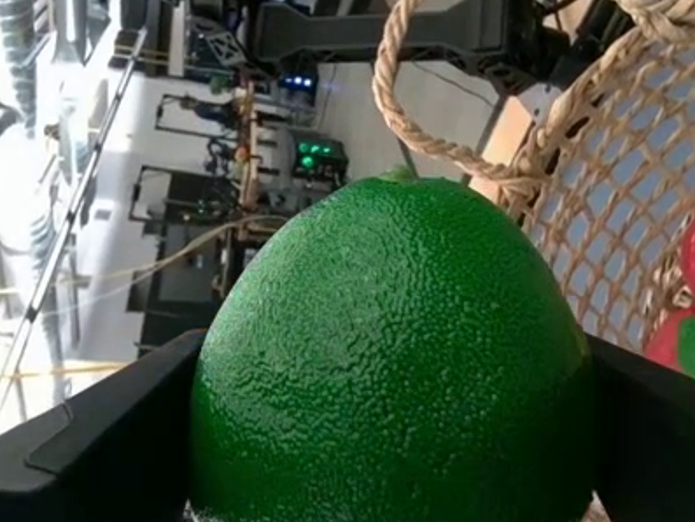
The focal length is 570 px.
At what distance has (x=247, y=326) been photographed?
0.252 ft

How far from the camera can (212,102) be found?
506.7 centimetres

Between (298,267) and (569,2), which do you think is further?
(569,2)

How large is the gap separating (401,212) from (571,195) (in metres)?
0.333

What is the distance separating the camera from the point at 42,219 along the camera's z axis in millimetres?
4442

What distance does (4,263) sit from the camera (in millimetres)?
4385

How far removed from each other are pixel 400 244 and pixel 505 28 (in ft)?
1.773

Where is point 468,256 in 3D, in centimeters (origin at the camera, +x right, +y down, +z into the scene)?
(1.6, -0.1, 7.4)

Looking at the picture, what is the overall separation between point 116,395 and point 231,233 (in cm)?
475.1

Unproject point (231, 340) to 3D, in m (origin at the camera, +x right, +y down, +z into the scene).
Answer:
(-0.016, 0.011, 0.078)

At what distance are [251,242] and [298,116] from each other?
142.9 cm

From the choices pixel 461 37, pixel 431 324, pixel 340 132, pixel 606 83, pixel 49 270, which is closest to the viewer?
pixel 431 324

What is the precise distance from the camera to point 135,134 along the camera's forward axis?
488.9 cm

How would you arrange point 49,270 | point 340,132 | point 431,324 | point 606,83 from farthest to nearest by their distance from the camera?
point 340,132
point 49,270
point 606,83
point 431,324

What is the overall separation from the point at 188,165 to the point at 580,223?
4922mm

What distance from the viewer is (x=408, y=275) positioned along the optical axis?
0.237 ft

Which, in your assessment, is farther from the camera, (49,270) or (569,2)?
(49,270)

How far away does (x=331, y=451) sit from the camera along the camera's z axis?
0.228ft

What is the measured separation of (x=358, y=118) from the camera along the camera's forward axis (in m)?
4.774

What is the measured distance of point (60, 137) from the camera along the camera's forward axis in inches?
180.65

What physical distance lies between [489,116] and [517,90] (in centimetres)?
214.8

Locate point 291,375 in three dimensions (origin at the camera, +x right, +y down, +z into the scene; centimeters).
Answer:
(-0.7, 1.4, 7.2)
